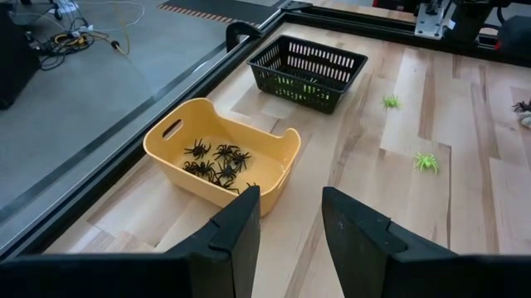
What side-to-side motion aligns the claw with the green spider near (426, 160)? Roughly is fine.
right: 19cm
Horizontal alignment with the small black spider near (238, 157) requires moving which way, left or right?
left
What forward advance puts the fingertips level with the black basket near (304, 70)? Roughly is fine.
39cm
what's the side-to-side gap from the fingers to the black basket near (304, 70)
Roughly is fine.
right: 5cm
Question for the scene: gripper goes 15cm ahead in its facing direction — is the green spider near (426, 160) still beyond it?
yes
